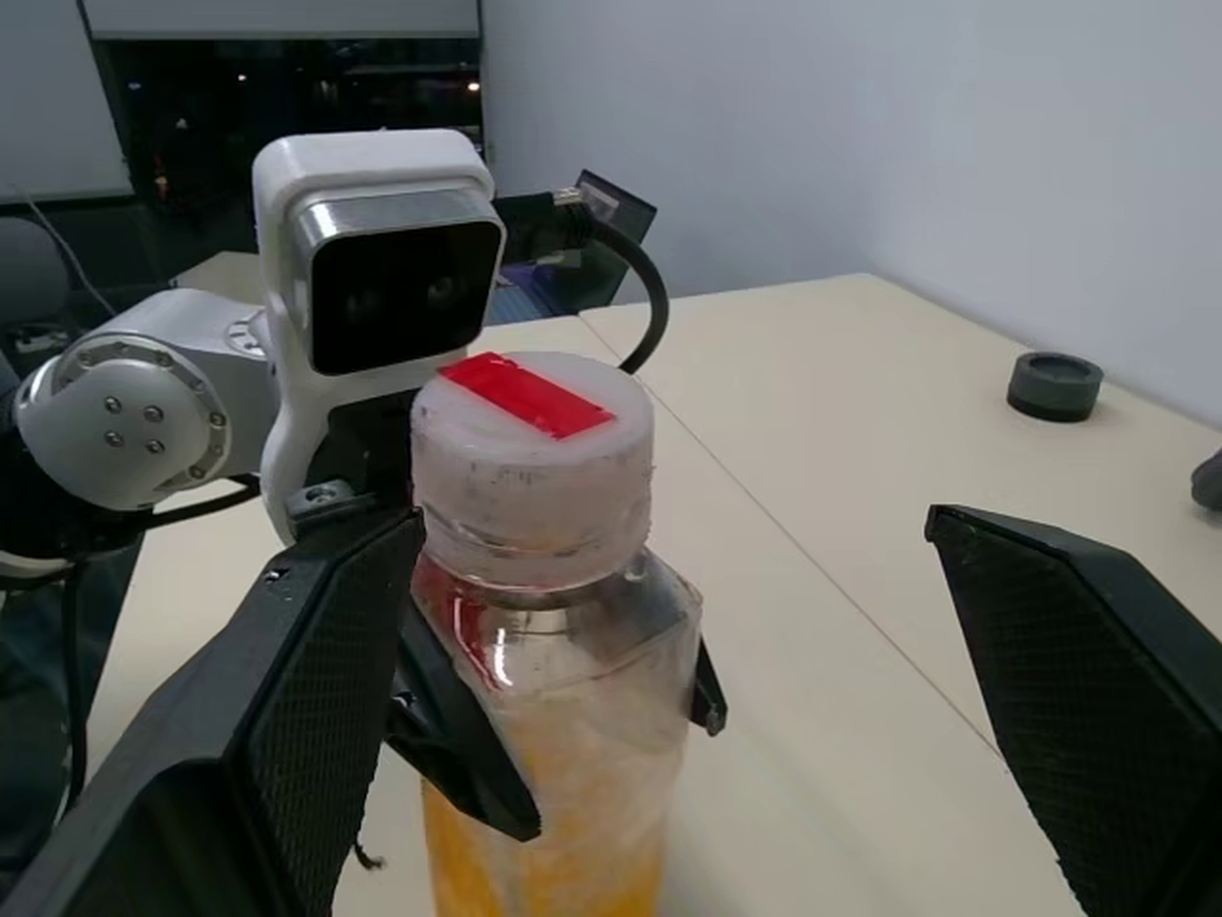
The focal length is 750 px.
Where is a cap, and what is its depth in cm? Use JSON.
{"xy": [531, 497], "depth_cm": 11.5}
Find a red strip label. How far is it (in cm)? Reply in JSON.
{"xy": [558, 411], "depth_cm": 12.7}
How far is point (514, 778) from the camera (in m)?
0.119
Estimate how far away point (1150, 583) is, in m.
0.072
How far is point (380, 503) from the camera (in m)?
0.157
